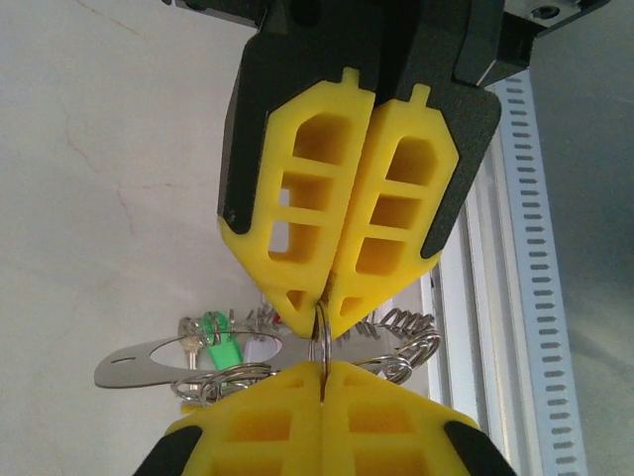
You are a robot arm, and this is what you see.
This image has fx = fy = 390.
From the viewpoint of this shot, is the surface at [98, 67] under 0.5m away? Yes.
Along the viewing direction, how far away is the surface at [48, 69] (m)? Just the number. 0.291
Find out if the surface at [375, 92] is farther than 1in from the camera Yes.
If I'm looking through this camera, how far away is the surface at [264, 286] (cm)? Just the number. 8.9
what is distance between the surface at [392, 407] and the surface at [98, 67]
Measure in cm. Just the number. 33.3
